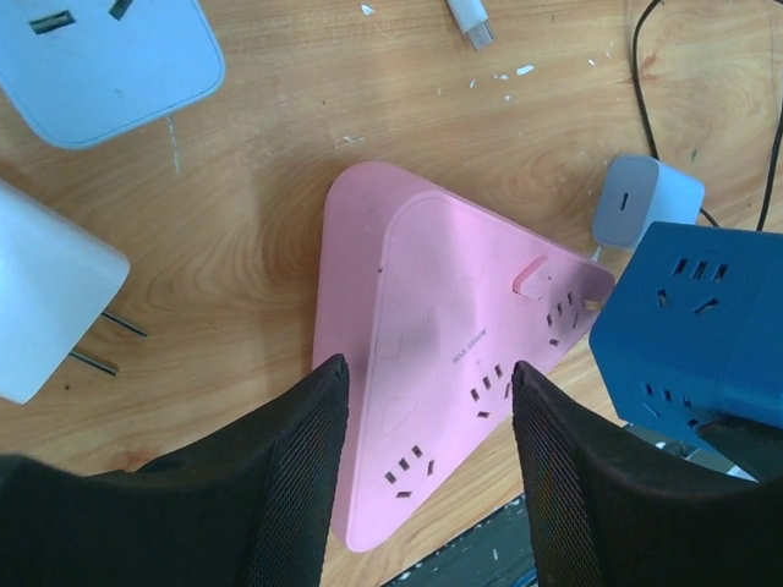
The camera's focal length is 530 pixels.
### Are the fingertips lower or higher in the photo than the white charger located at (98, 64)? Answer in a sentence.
In the photo, the fingertips appear lower than the white charger located at (98, 64).

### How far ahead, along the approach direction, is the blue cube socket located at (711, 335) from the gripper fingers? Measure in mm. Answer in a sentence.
The approach-axis offset between the TCP and the blue cube socket located at (711, 335) is 13 mm.

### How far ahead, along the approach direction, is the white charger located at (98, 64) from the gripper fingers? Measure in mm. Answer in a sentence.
The approach-axis offset between the TCP and the white charger located at (98, 64) is 26 mm.

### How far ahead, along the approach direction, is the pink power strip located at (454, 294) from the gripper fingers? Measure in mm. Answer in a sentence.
The approach-axis offset between the TCP and the pink power strip located at (454, 294) is 24 mm.

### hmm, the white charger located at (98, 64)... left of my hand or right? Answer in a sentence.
Relative to my fingers, the white charger located at (98, 64) is on my left.

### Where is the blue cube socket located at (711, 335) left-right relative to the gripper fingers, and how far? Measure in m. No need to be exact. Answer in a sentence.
In the left-right direction, the blue cube socket located at (711, 335) is displaced from the claw by 0.08 m right.

